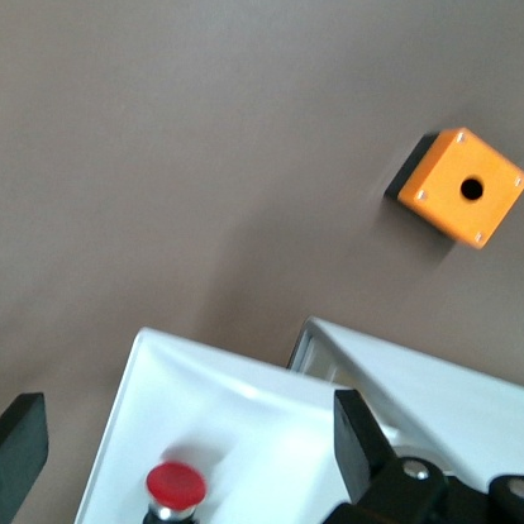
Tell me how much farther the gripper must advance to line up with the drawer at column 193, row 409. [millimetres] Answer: roughly 146 millimetres
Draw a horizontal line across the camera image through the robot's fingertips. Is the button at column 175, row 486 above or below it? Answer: below
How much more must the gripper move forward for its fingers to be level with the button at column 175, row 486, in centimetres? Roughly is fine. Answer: roughly 13 centimetres
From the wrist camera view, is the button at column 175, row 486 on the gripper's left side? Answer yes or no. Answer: yes
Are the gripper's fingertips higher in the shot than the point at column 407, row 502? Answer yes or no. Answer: yes
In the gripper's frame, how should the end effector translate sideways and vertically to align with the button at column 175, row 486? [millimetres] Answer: left by 17 millimetres / down by 120 millimetres
